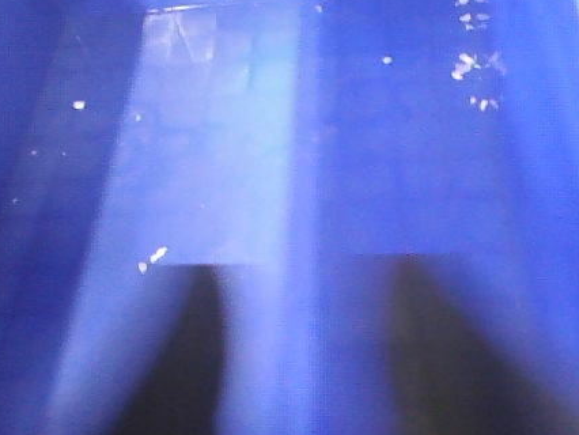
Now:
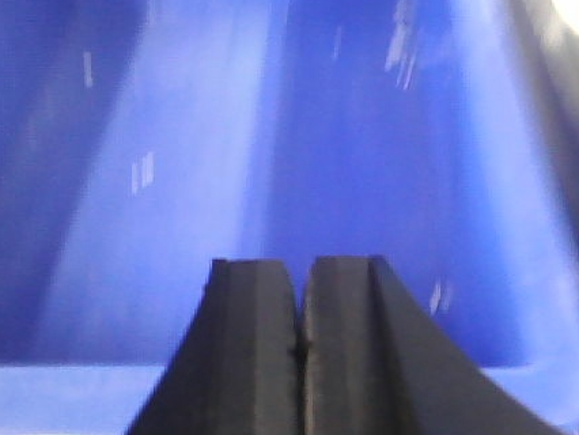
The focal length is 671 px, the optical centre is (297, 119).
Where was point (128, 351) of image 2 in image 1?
out of view
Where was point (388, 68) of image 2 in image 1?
[455, 94]
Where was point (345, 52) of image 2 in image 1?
[399, 70]
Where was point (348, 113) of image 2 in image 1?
[410, 164]
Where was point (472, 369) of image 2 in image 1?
on the gripper
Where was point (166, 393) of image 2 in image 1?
on the gripper
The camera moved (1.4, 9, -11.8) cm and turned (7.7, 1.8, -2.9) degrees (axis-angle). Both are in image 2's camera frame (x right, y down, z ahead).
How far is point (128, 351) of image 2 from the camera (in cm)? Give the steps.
Match in image 1: out of view, so can't triangulate
Depth ≈ 39.2 cm
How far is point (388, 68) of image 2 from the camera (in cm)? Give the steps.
Match in image 1: (455, 94)
Lens distortion: small
With the camera's turn undone = (455, 94) rotated by (-7.7, -1.8, 2.9) degrees = (432, 192)
Disparity in y = 192 - 68 = 124 px
Pixels from centre = 192 - 119 = 73 px
Depth = (focal length · move down - pixels from centre · move ahead) / disparity = (671 · 9 - 73 · (-11.8)) / 124 = (6039 - (-861.4)) / 124 = 6900.4 / 124 = 55.6 cm
